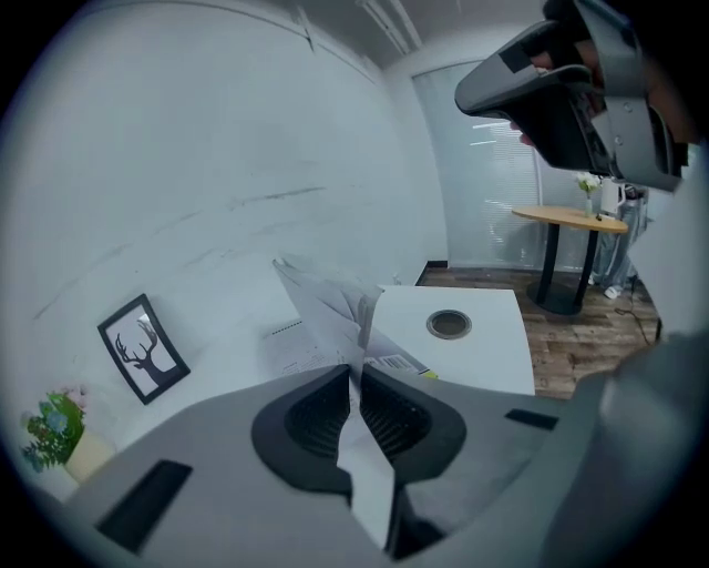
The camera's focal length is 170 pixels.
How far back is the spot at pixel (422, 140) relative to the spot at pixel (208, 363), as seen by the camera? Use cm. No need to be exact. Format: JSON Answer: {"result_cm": 120}
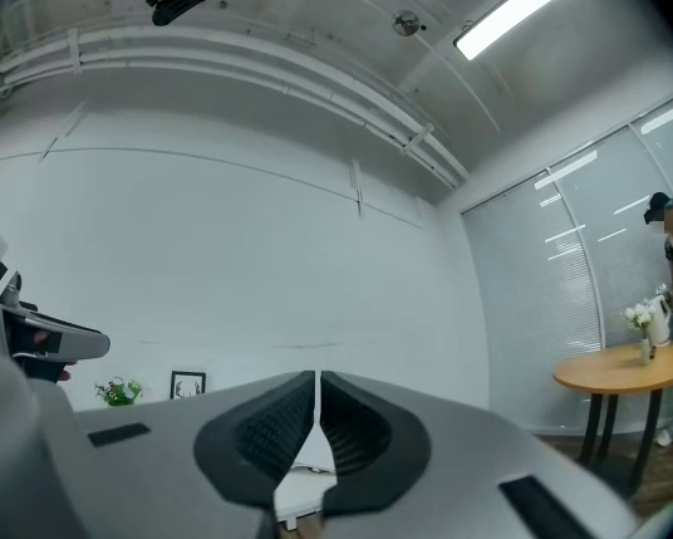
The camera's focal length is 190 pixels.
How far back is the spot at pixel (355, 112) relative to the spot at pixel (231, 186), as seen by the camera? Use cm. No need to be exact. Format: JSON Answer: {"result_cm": 32}
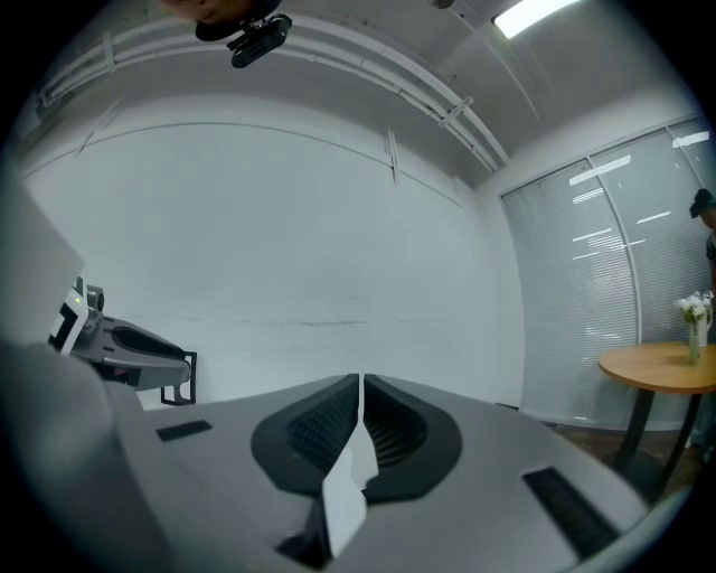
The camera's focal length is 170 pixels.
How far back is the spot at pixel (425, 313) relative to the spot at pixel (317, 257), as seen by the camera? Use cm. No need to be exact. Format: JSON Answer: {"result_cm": 25}
